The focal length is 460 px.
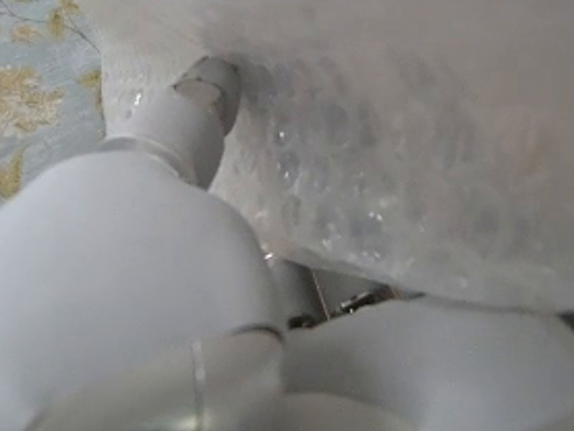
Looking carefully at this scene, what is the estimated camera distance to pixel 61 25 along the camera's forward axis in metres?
0.49

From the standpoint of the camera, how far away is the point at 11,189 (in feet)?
1.47

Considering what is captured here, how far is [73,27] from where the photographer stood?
1.634 ft

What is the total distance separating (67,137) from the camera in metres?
0.48

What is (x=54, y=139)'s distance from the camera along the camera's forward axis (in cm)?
47.1

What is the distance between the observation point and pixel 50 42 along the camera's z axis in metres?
0.48

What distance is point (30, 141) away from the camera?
46.0cm
